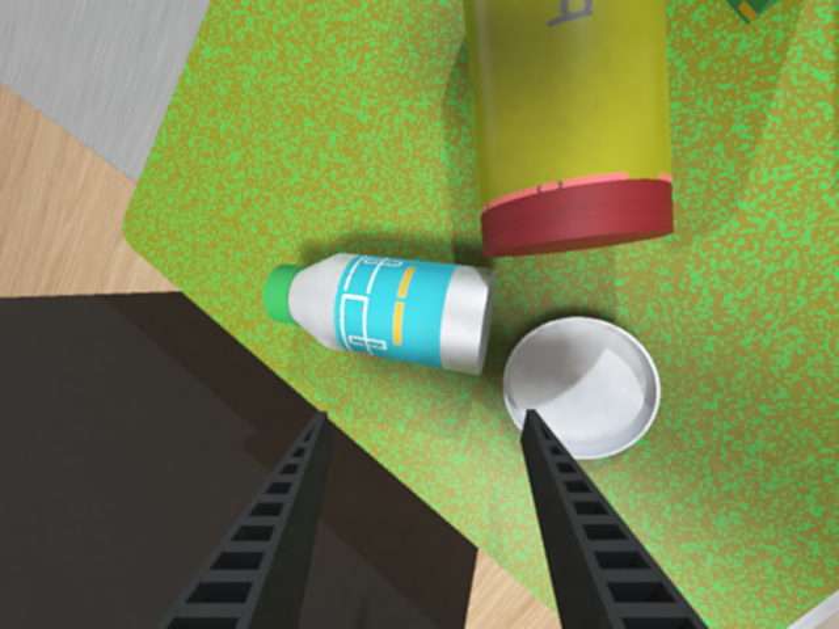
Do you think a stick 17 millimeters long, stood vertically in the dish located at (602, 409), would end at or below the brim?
no

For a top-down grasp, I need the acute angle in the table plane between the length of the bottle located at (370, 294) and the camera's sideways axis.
~6°

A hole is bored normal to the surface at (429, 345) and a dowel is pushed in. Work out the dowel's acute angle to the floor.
~65°

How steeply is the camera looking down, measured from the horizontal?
~73°

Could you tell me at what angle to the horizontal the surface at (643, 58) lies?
~37°

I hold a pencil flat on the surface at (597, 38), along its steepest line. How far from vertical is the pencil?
~79°

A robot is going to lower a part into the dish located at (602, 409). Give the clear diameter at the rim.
~62 millimeters

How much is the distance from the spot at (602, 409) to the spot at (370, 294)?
~118 millimeters

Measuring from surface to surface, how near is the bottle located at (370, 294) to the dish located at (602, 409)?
~10 millimeters

